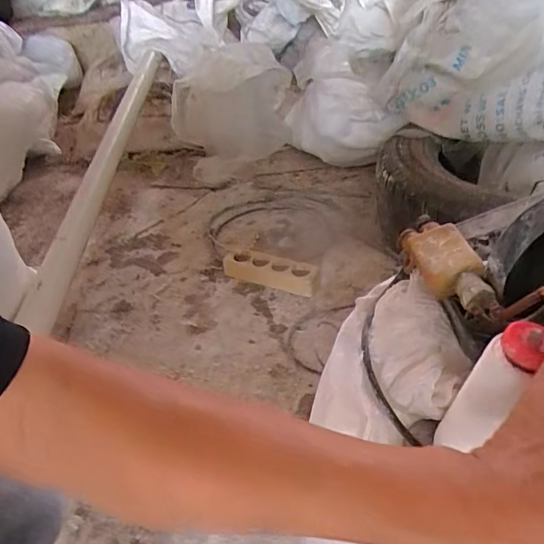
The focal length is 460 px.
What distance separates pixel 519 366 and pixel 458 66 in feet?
3.253

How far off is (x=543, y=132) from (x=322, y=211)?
0.536 m

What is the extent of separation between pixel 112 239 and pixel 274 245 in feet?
1.365

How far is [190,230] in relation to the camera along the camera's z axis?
1161 millimetres

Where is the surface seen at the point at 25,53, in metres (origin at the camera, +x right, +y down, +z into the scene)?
(-1.081, -0.960, 2.028)

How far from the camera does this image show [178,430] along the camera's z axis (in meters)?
0.236

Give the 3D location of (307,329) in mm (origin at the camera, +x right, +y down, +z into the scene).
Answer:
(65, 105, 845)

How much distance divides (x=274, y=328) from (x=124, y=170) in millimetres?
857

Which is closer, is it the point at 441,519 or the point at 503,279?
the point at 441,519

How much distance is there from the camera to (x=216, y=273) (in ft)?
3.333

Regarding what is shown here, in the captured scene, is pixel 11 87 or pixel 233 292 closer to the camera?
pixel 233 292

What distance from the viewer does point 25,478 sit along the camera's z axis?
0.254 m

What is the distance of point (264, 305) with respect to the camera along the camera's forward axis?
3.010ft

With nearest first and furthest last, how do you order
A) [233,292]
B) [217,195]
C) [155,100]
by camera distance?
[233,292], [217,195], [155,100]

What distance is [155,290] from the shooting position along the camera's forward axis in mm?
974

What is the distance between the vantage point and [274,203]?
1282 millimetres

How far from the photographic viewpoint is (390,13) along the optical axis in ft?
4.472

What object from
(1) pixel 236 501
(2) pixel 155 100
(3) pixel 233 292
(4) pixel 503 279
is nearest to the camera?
(1) pixel 236 501

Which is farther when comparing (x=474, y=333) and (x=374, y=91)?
(x=374, y=91)

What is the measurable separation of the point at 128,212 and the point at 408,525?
1.184 meters

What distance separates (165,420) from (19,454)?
0.259 ft

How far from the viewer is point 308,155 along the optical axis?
4.635ft

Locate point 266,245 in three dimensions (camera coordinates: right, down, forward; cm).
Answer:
(-1.2, -6.2, 107.5)
